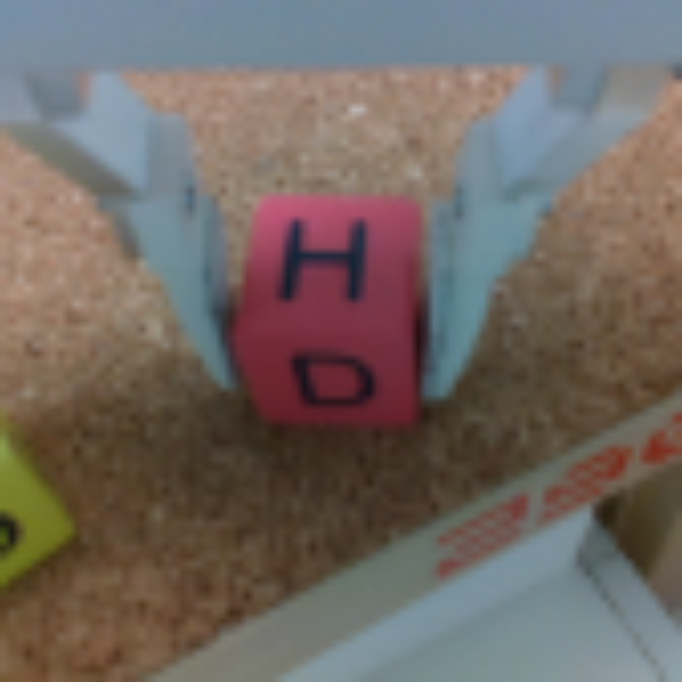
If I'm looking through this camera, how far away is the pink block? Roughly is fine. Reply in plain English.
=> Looking through the camera, the pink block is about 7 inches away.
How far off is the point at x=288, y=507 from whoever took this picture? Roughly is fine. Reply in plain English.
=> From the lens, the point at x=288, y=507 is about 7 inches away.
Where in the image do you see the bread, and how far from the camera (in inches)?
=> I don't see the bread anywhere in the frame.
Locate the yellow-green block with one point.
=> x=20, y=507
